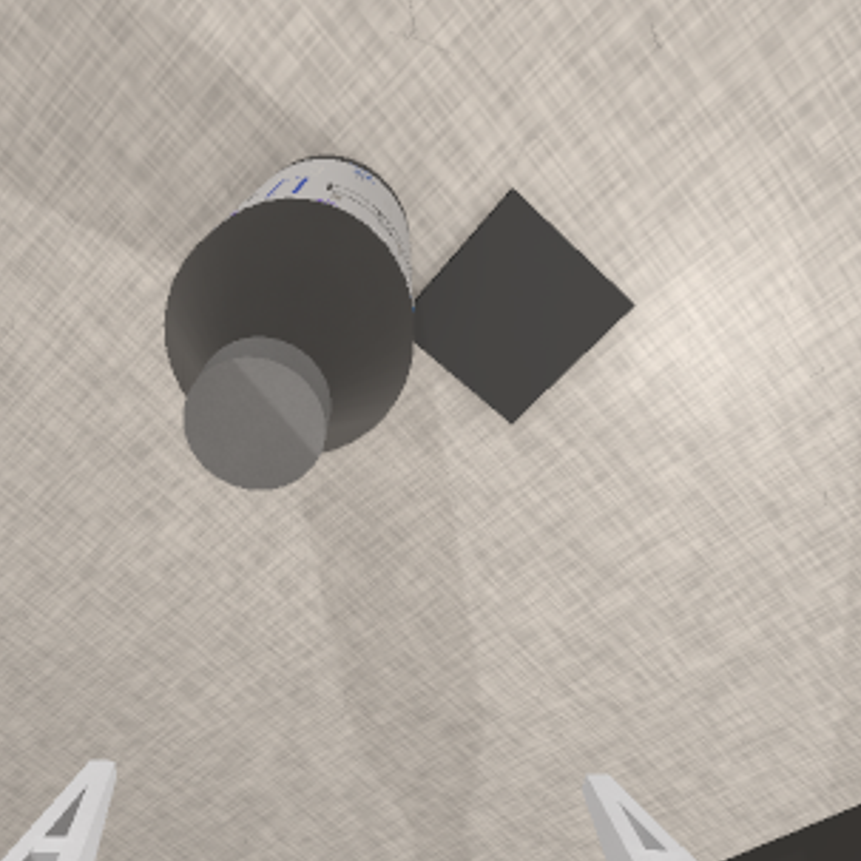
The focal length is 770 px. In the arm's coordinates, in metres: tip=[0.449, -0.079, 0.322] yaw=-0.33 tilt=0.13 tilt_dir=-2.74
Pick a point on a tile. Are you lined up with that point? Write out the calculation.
Tile: pixel (515, 308)
Where the gripper would land: (380, 366)
Gap right in the image ≈ 0.053 m
Gap up in the image ≈ 0.032 m
Image right, in the arm's axes = (cos(yaw), sin(yaw)) = (cos(-0.33), sin(-0.33)) = (0.946, -0.324)
Image up, in the arm's axes = (-sin(yaw), cos(yaw)) = (0.324, 0.946)
Move = gap right * image right + gap up * image up = 0.053 * (0.946, -0.324) + 0.032 * (0.324, 0.946) = (0.061, 0.013) m
New position = tip + move = (0.449, -0.079) + (0.061, 0.013) = (0.510, -0.066) m
Length of the move = sqrt(0.061^2 + 0.013^2) = 0.062 m
Lined up (within 0.02 m)? 0.062 >= 0.02, so no
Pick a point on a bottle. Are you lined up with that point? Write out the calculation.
Bottle: pixel (299, 302)
Where the gripper would land: (380, 366)
Gap right in the image ≈ -0.022 m
Gap up in the image ≈ 0.067 m
Image right, in the arm's axes = (cos(yaw), sin(yaw)) = (cos(-0.33), sin(-0.33)) = (0.946, -0.324)
Image up, in the arm's axes = (-sin(yaw), cos(yaw)) = (0.324, 0.946)
Move = gap right * image right + gap up * image up = -0.022 * (0.946, -0.324) + 0.067 * (0.324, 0.946) = (0.001, 0.071) m
New position = tip + move = (0.449, -0.079) + (0.001, 0.071) = (0.450, -0.008) m
Length of the move = sqrt(0.001^2 + 0.071^2) = 0.071 m
Lined up (within 0.02 m)? 0.071 >= 0.02, so no
